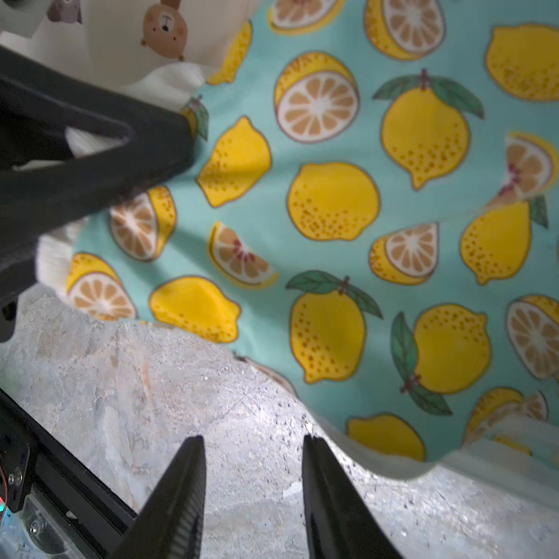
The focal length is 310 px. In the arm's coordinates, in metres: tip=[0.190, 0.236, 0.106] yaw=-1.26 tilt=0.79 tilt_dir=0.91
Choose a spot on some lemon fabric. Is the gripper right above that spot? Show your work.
Lemon fabric: pixel (417, 229)
Going straight down, the gripper lands at: (329, 397)
Gap right in the picture ≈ 0.051 m
Gap up in the picture ≈ 0.061 m
Picture right, in the arm's axes = (cos(yaw), sin(yaw)) = (cos(-1.26), sin(-1.26)) = (0.306, -0.952)
Picture up, in the arm's axes = (-sin(yaw), cos(yaw)) = (0.952, 0.306)
Move = gap right * picture right + gap up * picture up = 0.051 * (0.306, -0.952) + 0.061 * (0.952, 0.306) = (0.074, -0.030) m
Target = tip + move = (0.190, 0.236) + (0.074, -0.030) = (0.264, 0.206) m
Distance to move = sqrt(0.074^2 + (-0.030)^2) = 0.080 m
Lined up (within 0.02 m)? 0.080 >= 0.02, so no
